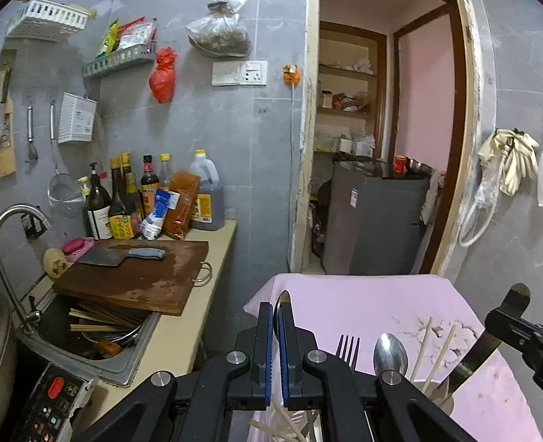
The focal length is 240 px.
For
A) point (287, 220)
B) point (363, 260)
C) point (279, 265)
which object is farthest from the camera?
point (363, 260)

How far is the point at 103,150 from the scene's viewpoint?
0.72 m

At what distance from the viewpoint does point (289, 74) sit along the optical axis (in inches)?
25.51

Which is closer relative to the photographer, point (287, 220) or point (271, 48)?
point (271, 48)

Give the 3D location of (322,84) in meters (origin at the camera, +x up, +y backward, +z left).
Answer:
(1.215, -1.853, -0.440)

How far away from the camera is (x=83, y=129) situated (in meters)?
0.54

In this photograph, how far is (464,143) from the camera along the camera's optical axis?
753mm

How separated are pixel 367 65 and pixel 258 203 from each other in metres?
1.82

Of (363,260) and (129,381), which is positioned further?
(363,260)

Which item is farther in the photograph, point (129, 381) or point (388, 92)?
point (388, 92)

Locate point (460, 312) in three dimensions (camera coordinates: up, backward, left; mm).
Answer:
(-202, -414, -452)

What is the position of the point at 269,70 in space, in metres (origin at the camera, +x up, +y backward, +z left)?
(0.477, -0.659, 0.008)

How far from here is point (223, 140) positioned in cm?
74.4

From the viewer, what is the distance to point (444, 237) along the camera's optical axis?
912mm

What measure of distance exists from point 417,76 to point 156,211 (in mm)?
1807

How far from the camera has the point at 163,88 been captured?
0.61 meters

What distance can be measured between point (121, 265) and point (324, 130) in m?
1.95

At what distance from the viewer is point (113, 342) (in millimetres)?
321

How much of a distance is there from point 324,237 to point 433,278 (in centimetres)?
127.3

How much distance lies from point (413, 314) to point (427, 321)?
1.39 inches

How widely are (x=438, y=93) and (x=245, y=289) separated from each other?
1.57 m

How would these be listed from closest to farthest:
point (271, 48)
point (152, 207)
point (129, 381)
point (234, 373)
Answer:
point (234, 373), point (129, 381), point (271, 48), point (152, 207)

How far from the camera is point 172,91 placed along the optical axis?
25.62 inches
